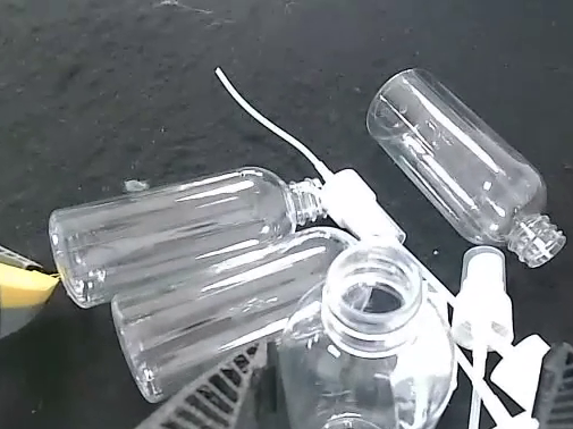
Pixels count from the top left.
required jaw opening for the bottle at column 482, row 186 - 4 centimetres.
